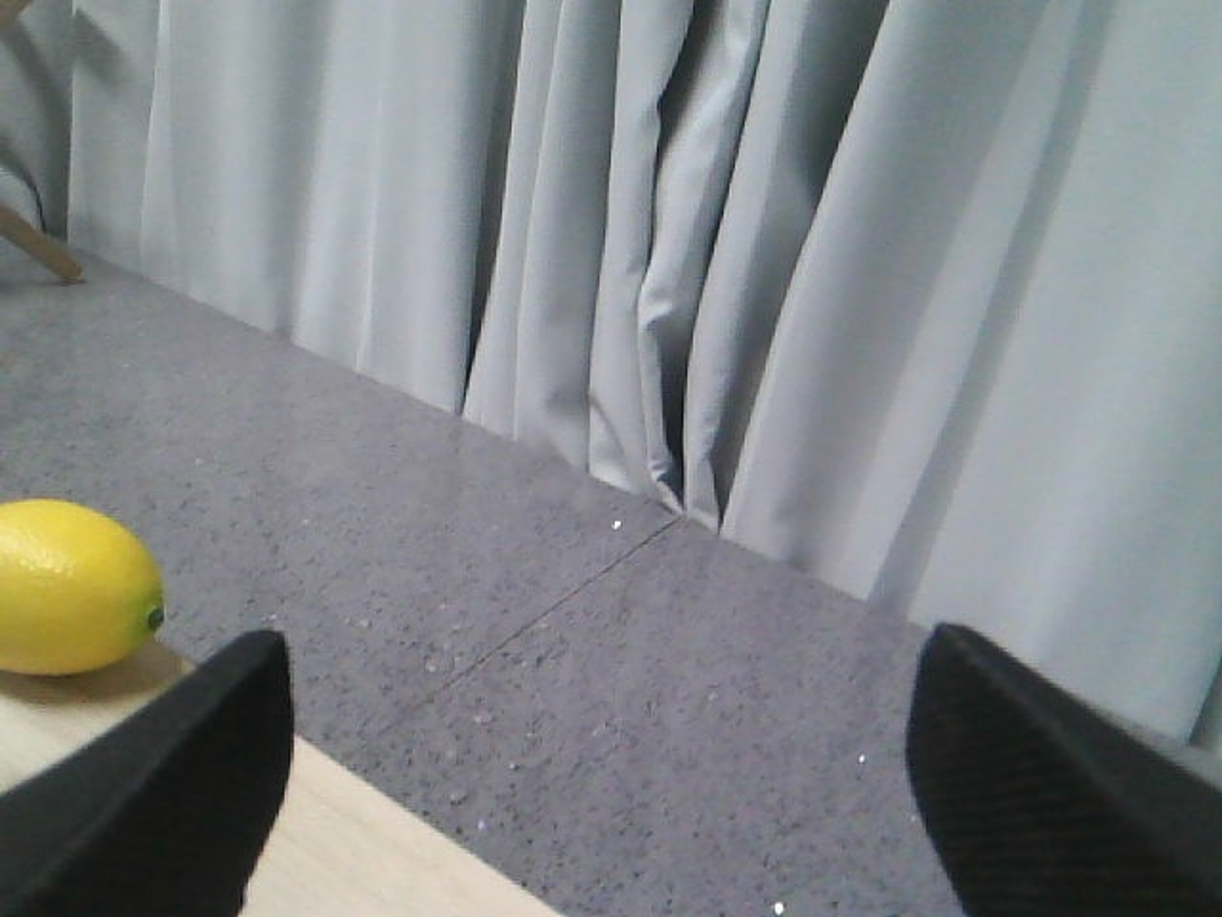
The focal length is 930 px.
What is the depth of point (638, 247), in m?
0.591
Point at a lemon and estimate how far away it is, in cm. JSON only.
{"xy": [79, 577], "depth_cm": 34.2}
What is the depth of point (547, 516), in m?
0.604
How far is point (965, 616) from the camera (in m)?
0.579
